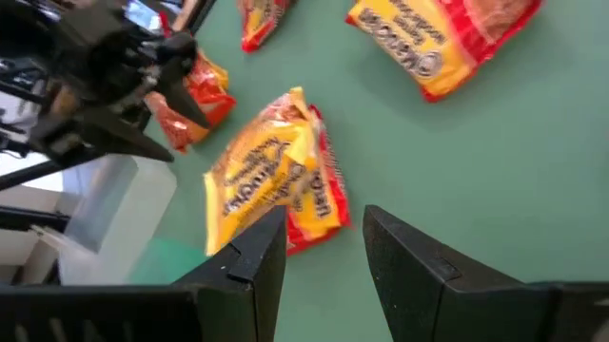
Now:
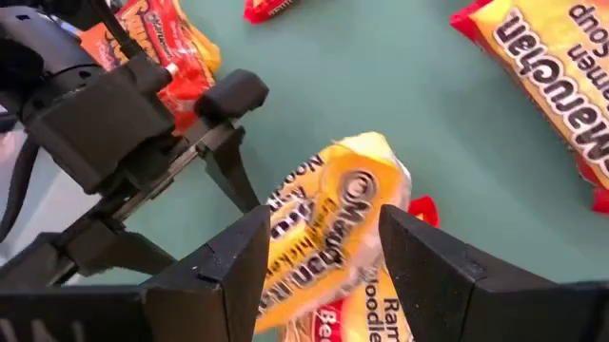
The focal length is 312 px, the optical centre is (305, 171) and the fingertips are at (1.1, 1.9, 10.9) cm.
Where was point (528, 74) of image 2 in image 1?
[377, 35]
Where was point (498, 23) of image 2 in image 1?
[359, 13]
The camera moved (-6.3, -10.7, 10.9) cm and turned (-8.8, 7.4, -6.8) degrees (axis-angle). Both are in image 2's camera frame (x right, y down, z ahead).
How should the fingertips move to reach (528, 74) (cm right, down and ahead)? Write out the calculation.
In image 1: (377, 35)
Lens distortion: small
With the camera's turn undone = (377, 35) rotated by (8.8, -7.4, 6.8) degrees = (359, -14)
Disparity in x = 359 - 528 = -169 px
Pixels from centre = 359 - 305 = 54 px
Depth = (focal length × move right - pixels from centre × move ahead) / disparity = (312 × (-6.3) - 54 × 10.9) / (-169) = (-1965.6 - 588.6) / (-169) = -2554.2 / (-169) = 15.1 cm
Right of the camera ≈ 11.0 cm
Down from the camera ≈ -4.8 cm
Offset = (right, down, depth) - fingertips = (11.0, -4.8, 15.1) - (1.1, 1.9, 10.9) = (9.9, -6.7, 4.2) cm
Would the fingertips close on that exact spot? no
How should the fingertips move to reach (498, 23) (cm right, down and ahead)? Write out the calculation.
In image 1: (359, 13)
Lens distortion: small
With the camera's turn undone = (359, 13) rotated by (8.8, -7.4, 6.8) degrees = (344, -43)
Disparity in x = 344 - 498 = -154 px
Pixels from centre = 344 - 305 = 39 px
Depth = (focal length × move right - pixels from centre × move ahead) / disparity = (312 × (-6.3) - 39 × 10.9) / (-154) = (-1965.6 - 425.1) / (-154) = -2390.7 / (-154) = 15.5 cm
Right of the camera ≈ 9.7 cm
Down from the camera ≈ -7.5 cm
Offset = (right, down, depth) - fingertips = (9.7, -7.5, 15.5) - (1.1, 1.9, 10.9) = (8.6, -9.4, 4.6) cm
Would the fingertips close on that exact spot? no
